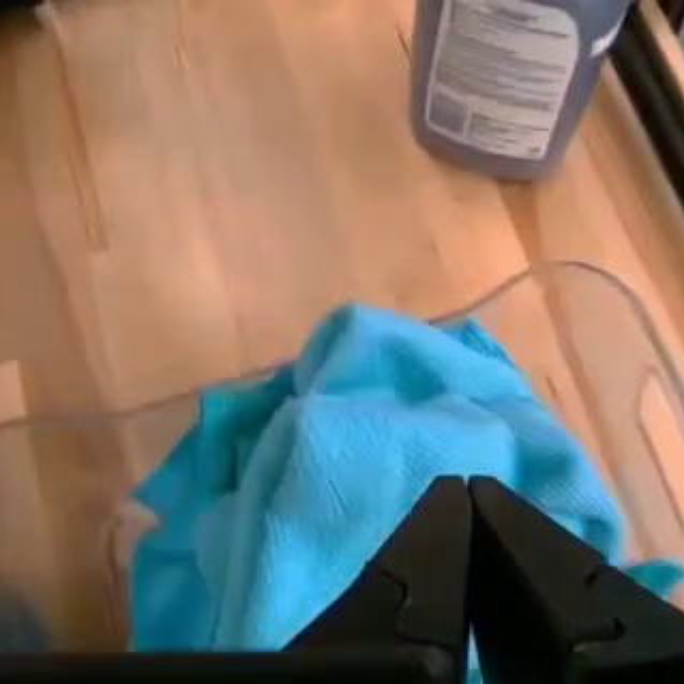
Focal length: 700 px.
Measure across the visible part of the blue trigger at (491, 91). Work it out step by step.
True size: about 9.1 cm
Edges: (412, 91), (592, 91)
Size in the image = 592 - 412 = 180 px
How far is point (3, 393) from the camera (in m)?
0.342
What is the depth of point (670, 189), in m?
0.391
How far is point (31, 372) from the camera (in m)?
0.346
